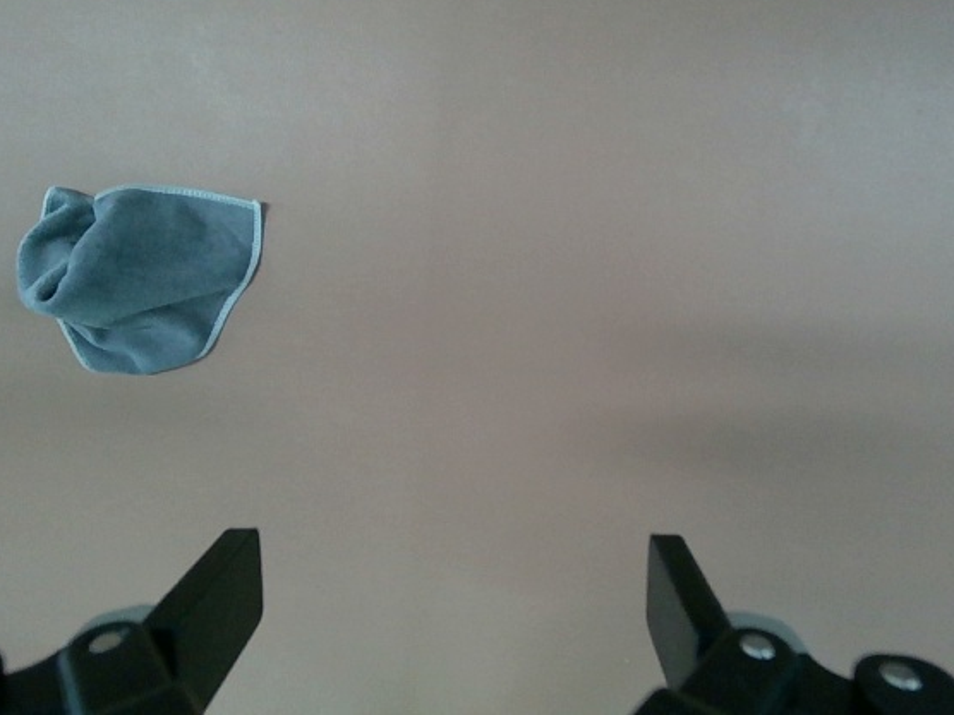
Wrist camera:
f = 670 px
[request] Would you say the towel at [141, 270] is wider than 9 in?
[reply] No
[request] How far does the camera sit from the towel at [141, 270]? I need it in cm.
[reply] 52.4
